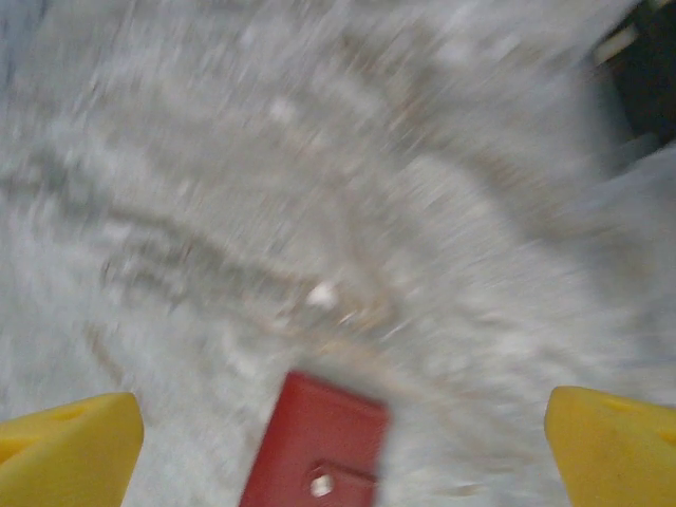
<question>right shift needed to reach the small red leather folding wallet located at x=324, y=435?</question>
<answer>No.</answer>
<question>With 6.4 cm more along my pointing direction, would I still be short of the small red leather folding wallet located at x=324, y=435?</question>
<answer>Yes.</answer>
